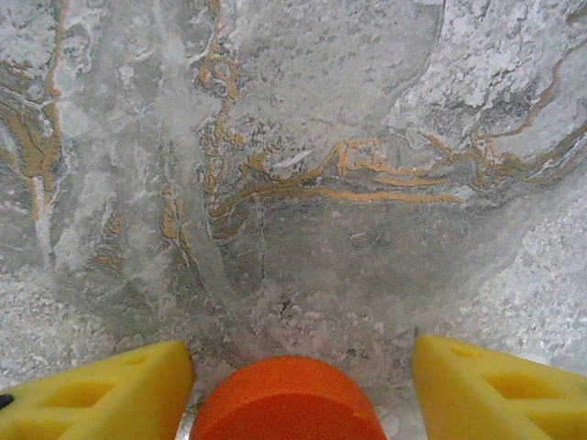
Estimate the left/right move needed to align the gripper with the round orange cap at column 286, row 403. Use mm.
Answer: Roughly 3 millimeters to the left.
How far is the round orange cap at column 286, row 403 from where the picture was taken? Use mm.
Answer: 76 millimeters.
